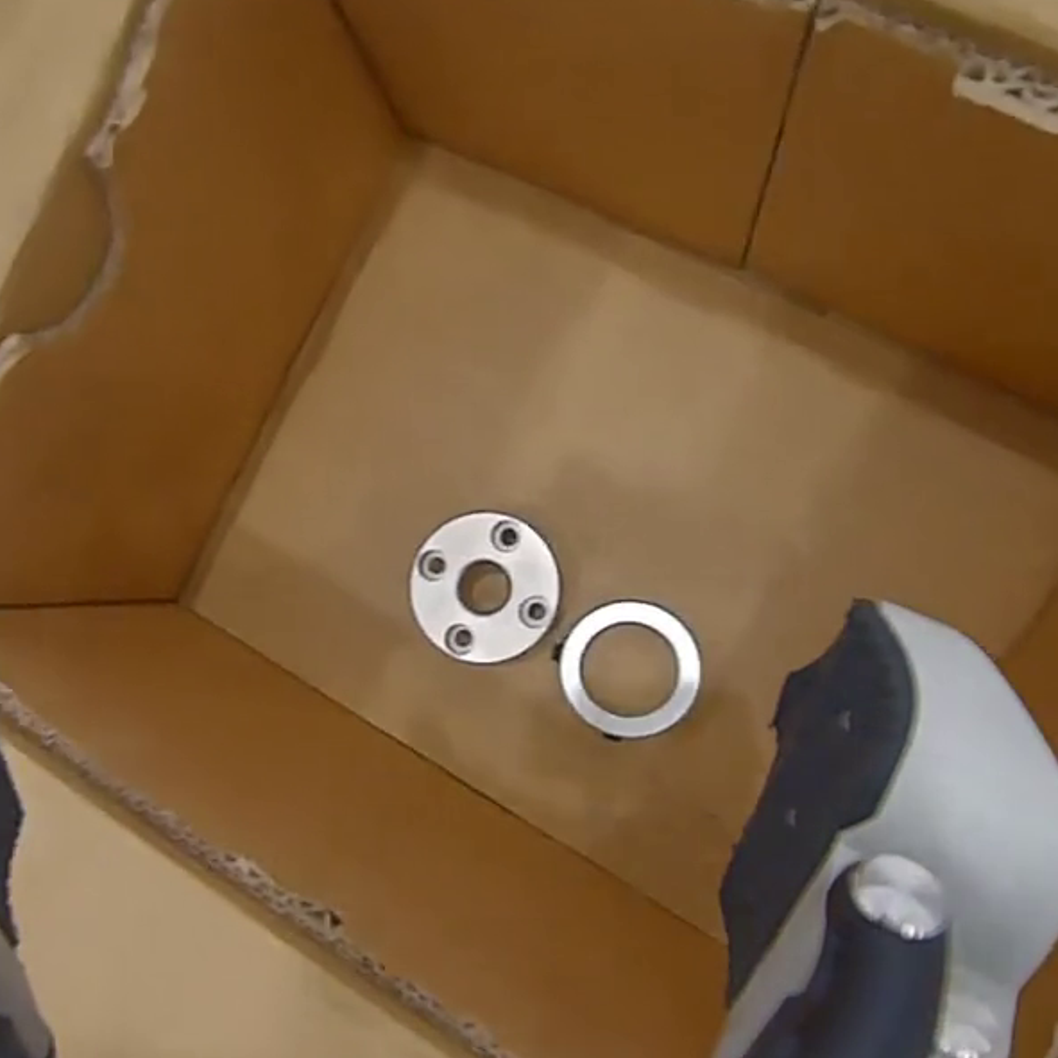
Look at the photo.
Prompt: In the real world, how wide is the round metal flange near column 469, row 545?
a. 1.6 cm
b. 5.6 cm
c. 3.0 cm
d. 10.4 cm
Response: b

Prompt: Need depth of the round metal flange near column 469, row 545 from the camera.
a. 15.1 cm
b. 3.4 cm
c. 7.2 cm
d. 31.9 cm
Response: d

Prompt: What's the spatial distance between the brown corrugated cardboard box near column 1042, row 197 and the round metal flange near column 469, row 545?
a. 27.6 cm
b. 19.5 cm
Response: b

Prompt: Please tell me the depth of the brown corrugated cardboard box near column 1042, row 197 as seen from the camera.
a. 6.1 cm
b. 10.3 cm
c. 17.6 cm
Response: c

